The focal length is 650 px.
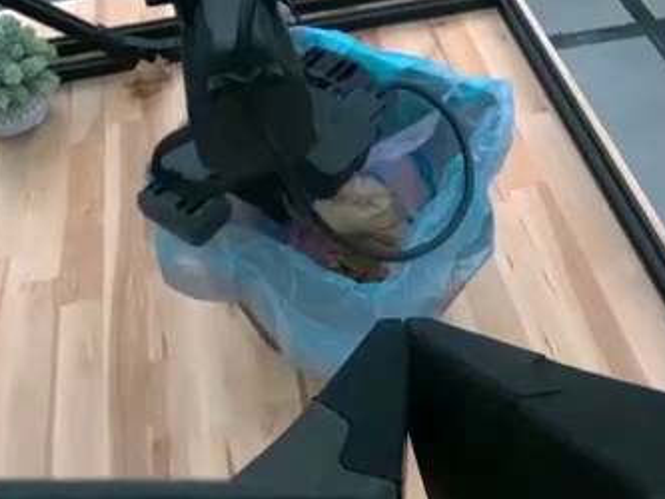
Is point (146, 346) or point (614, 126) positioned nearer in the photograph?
point (146, 346)

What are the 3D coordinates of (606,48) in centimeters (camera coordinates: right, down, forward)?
(91.1, -66.9, 211.9)

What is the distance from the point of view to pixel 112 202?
732mm

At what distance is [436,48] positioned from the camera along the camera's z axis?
2.773 feet

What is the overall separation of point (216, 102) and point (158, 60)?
23.95 inches

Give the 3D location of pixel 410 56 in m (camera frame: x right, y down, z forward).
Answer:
(0.059, -0.146, 0.486)

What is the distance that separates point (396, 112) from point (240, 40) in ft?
0.740

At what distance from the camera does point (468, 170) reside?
0.423 m

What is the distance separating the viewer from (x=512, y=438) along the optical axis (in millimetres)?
64

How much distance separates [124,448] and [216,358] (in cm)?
11.1

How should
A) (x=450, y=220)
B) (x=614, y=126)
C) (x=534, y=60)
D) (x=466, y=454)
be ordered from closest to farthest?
1. (x=466, y=454)
2. (x=450, y=220)
3. (x=534, y=60)
4. (x=614, y=126)

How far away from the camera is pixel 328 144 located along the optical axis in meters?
0.388

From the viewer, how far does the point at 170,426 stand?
583 millimetres

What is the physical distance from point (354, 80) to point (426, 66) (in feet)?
0.235

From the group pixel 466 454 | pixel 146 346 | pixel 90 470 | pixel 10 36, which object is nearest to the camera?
pixel 466 454

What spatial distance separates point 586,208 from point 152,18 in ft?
2.083

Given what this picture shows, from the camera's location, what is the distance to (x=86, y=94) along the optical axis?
2.739 ft

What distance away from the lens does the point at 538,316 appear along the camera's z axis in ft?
2.043

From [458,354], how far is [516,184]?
0.660m

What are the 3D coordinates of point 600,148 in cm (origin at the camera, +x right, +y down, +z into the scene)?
(30.0, -11.3, 71.7)

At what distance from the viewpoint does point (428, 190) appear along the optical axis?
470mm

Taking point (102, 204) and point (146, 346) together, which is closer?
point (146, 346)

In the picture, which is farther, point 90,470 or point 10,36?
point 10,36
